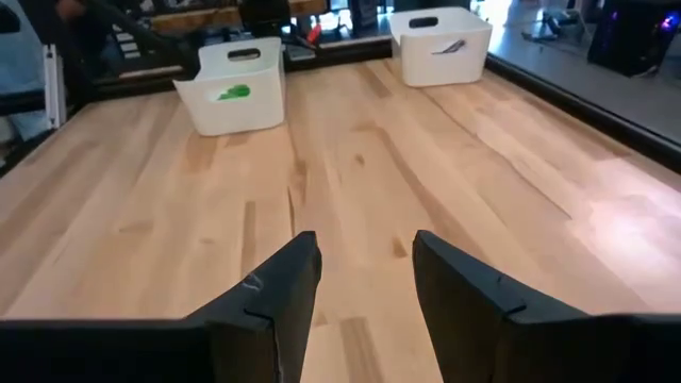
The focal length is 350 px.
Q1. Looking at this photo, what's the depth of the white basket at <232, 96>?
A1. 0.449 m.

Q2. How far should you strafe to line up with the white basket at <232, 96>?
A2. 0.149 m to the left.

